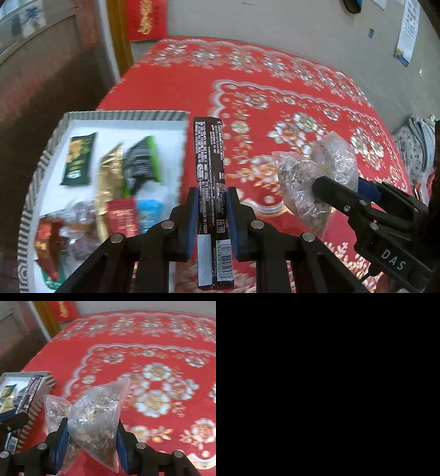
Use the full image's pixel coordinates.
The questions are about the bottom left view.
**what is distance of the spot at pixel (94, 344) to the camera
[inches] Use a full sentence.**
The spot at pixel (94, 344) is at a depth of 14.6 in.

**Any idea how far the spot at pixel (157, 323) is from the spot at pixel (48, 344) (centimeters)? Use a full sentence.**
The segment joining the spot at pixel (157, 323) and the spot at pixel (48, 344) has a length of 42.9 cm.

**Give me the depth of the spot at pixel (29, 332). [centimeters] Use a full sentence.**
The camera sees the spot at pixel (29, 332) at a depth of 57.6 cm.

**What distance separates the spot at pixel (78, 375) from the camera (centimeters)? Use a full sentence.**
Relative to the camera, the spot at pixel (78, 375) sits at a depth of 29.3 cm.

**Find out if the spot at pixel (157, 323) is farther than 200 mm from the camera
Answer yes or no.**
Yes

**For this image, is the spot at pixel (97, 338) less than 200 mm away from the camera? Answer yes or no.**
No

